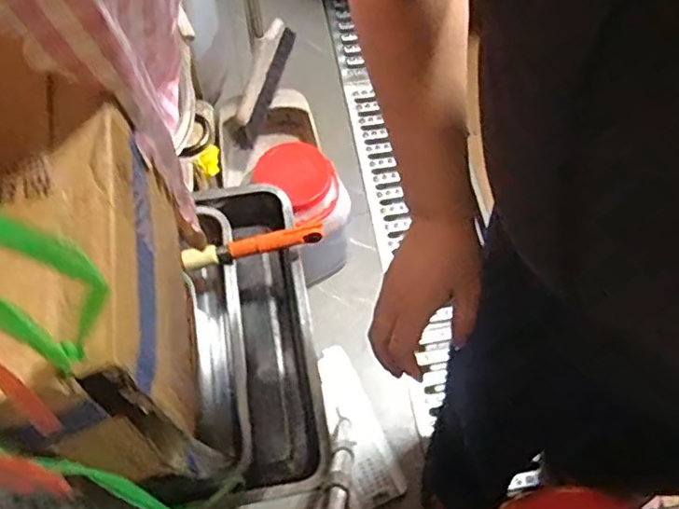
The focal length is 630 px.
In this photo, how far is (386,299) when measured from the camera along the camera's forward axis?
20.03 inches

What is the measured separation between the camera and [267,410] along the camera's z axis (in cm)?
78.5

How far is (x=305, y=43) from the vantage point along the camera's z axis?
1845 mm

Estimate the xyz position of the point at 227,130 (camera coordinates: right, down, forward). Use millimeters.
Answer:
(-276, -304, 1545)

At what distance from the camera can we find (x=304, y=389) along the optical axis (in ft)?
2.650

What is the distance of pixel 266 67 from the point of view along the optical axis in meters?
1.402

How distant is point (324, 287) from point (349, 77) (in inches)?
25.79

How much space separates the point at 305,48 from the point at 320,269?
30.97 inches

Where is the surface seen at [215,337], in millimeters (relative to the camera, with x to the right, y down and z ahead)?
(-159, 106, 808)

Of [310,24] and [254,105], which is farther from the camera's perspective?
[310,24]

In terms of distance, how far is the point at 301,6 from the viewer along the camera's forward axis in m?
1.815

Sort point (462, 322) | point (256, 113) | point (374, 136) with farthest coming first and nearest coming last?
point (374, 136), point (256, 113), point (462, 322)

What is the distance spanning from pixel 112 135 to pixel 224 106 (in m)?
1.240

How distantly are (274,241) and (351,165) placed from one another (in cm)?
85.6

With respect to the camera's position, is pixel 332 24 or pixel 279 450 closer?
pixel 279 450

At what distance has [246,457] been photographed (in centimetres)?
74.9

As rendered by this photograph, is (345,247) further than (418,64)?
Yes

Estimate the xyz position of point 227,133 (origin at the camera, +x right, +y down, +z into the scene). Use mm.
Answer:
(-276, -297, 1545)

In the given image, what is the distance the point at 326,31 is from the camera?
1857 millimetres

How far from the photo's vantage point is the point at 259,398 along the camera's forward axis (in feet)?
2.596

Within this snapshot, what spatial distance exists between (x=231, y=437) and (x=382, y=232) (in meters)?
0.869

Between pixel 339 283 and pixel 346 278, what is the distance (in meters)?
0.022

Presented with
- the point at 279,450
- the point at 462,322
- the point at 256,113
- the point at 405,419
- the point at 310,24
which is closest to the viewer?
the point at 462,322
